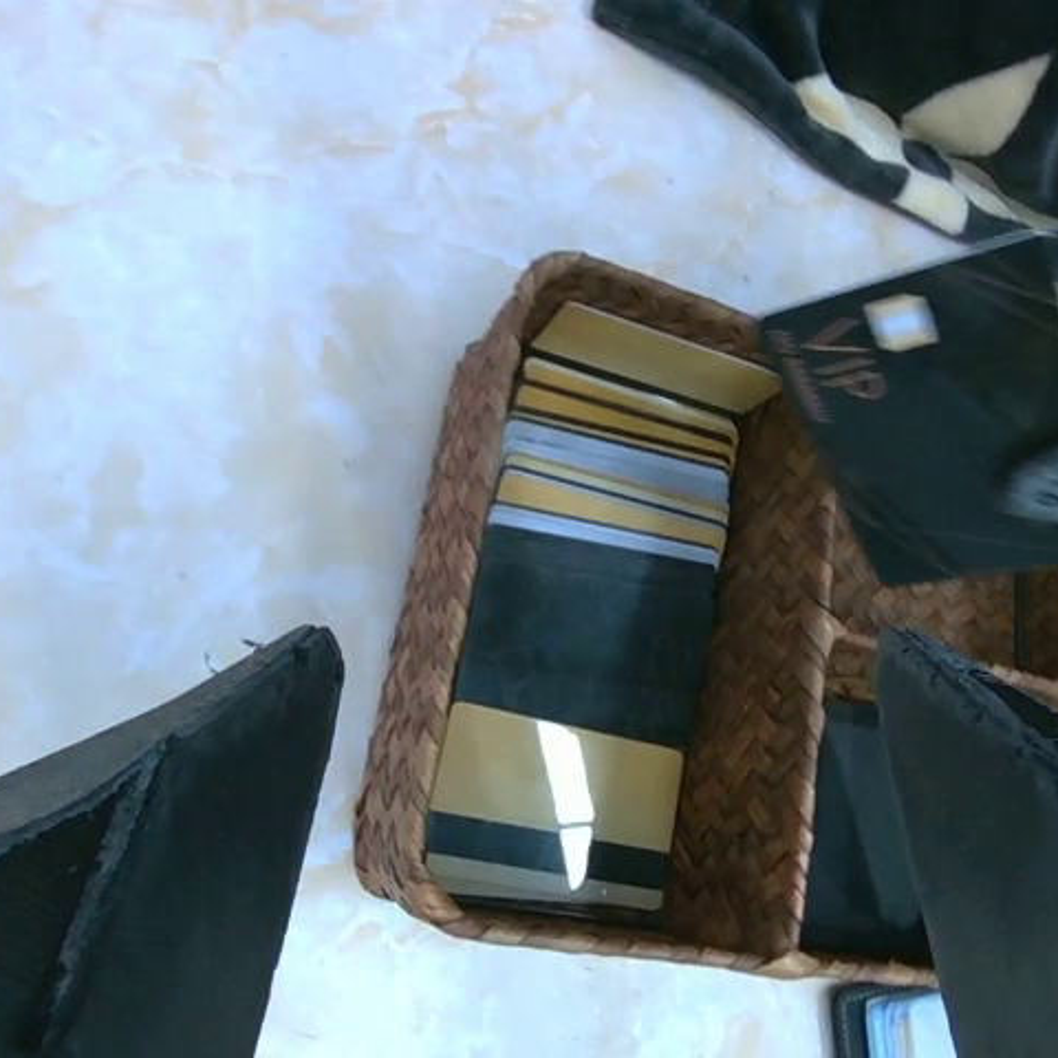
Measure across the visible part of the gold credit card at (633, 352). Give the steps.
Real size ≈ 8.3 cm
Edge pixels: (550, 324), (767, 398)
Size in pixels = √((767 - 550)² + (398 - 324)²) = 229 px
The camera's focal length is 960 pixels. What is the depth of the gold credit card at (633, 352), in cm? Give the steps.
Distance from the camera = focal length · real size / size in pixels = 960 · 8.3 / 229 = 34.8 cm
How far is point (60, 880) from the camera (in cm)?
7.4
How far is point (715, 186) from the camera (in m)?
0.411
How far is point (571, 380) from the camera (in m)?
0.340
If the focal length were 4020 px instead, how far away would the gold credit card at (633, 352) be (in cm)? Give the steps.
Distance from the camera = focal length · real size / size in pixels = 4020 · 8.3 / 229 = 145.7 cm
